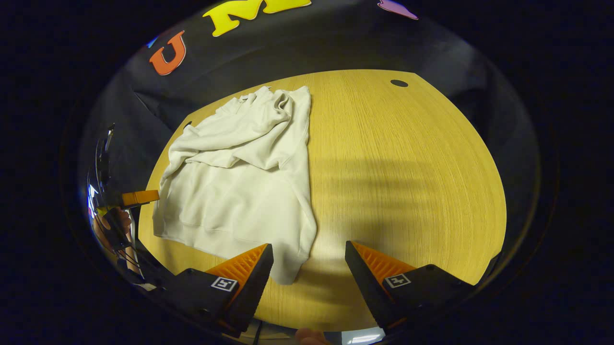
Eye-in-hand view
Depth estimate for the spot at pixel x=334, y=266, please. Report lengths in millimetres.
154 millimetres
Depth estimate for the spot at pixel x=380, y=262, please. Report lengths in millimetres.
96 millimetres
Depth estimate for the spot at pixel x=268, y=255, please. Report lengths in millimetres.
129 millimetres
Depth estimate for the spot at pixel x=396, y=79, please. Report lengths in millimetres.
335 millimetres
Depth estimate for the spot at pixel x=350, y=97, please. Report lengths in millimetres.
317 millimetres
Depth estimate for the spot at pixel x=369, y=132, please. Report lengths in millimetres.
246 millimetres
